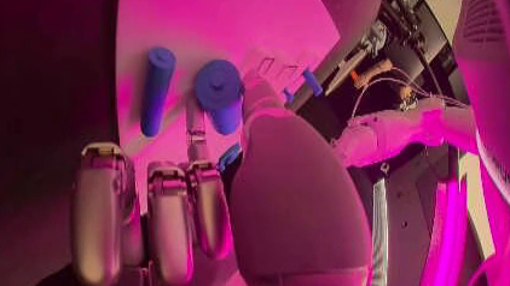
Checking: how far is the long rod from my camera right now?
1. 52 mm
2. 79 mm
2
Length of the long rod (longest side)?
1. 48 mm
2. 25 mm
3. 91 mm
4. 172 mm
1
